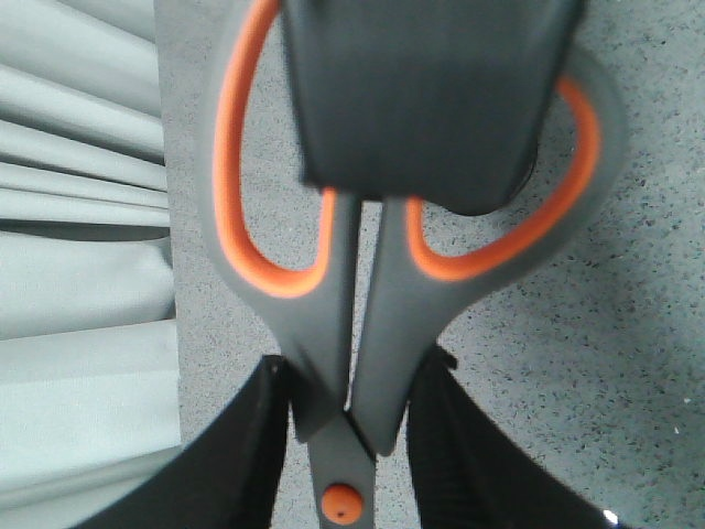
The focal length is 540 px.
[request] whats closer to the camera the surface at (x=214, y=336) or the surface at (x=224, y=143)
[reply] the surface at (x=224, y=143)
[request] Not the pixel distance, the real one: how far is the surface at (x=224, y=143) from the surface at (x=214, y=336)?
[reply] ~45.7cm
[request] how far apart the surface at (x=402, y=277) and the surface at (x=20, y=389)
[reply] ~45.3cm
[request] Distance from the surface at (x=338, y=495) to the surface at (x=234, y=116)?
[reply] ~8.2cm
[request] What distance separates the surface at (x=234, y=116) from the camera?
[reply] ~9.7cm
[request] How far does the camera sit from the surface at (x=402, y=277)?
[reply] ~9.7cm
